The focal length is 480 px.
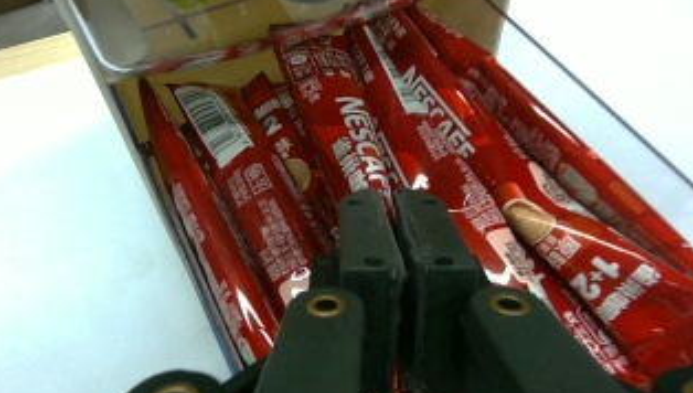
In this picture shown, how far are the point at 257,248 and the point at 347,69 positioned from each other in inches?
2.67

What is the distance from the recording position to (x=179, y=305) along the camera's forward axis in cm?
18.6

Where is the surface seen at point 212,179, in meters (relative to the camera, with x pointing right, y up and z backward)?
(-0.039, 0.005, -0.141)

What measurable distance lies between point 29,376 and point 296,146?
127 mm

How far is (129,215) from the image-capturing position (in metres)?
0.218

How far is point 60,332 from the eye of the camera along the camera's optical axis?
181 mm

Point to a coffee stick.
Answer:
[453, 213]

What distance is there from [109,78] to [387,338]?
0.266 feet

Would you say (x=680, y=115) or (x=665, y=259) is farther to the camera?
(x=680, y=115)

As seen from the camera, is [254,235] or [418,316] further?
[254,235]

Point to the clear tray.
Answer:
(652, 179)

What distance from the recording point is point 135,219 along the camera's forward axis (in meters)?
0.216

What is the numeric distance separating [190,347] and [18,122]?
0.610 feet

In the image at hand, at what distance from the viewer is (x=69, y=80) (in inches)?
11.56

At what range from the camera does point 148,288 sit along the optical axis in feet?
0.630

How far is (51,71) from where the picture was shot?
0.301 meters

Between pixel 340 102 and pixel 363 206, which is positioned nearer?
pixel 363 206

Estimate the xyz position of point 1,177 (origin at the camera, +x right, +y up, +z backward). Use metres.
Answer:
(-0.173, 0.009, -0.239)

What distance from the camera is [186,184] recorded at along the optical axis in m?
0.124
